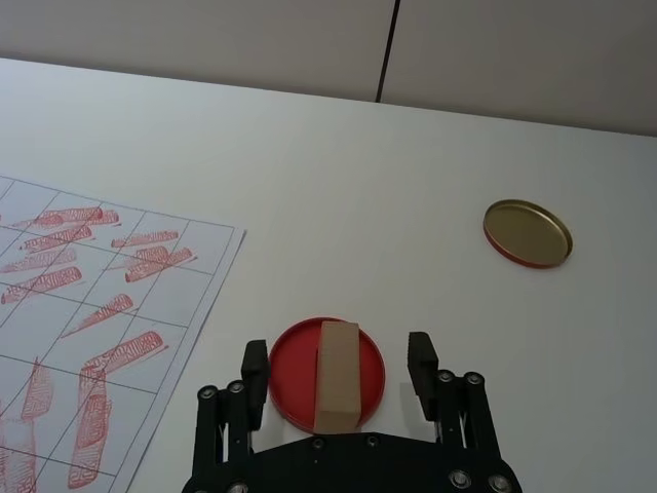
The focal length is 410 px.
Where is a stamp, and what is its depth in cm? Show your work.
Location: (338, 385)
Opposite edges: (317, 376), (359, 378)
Size in pixels = sqrt((359 - 317)**2 + (378 - 376)**2) = 42 px
Actual size ~ 1.9 cm
Depth = focal length * actual size / size in pixels = 410 * 1.9 / 42 = 18.5 cm
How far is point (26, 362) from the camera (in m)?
0.212
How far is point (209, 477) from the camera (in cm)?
11.0
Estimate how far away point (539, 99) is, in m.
0.399
